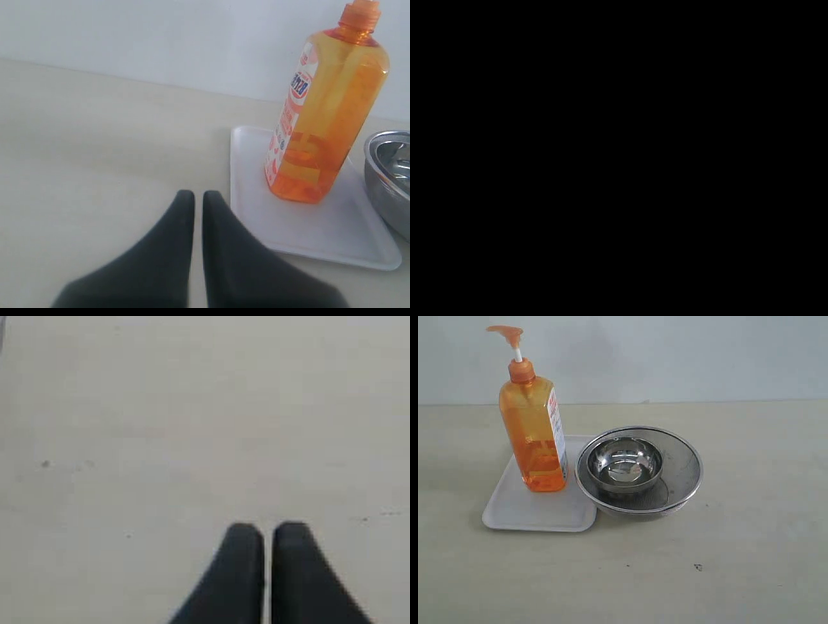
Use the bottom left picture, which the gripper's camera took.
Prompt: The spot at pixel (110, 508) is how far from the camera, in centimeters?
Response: 35.1 centimeters

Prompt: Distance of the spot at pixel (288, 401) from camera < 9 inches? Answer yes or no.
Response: no

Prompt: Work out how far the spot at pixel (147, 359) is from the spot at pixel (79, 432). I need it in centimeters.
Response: 7.6 centimeters

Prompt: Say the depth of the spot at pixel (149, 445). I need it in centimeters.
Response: 38.2 centimeters

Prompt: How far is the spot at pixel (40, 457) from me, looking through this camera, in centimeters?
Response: 38.5 centimeters

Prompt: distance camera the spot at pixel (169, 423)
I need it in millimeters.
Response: 396 millimeters

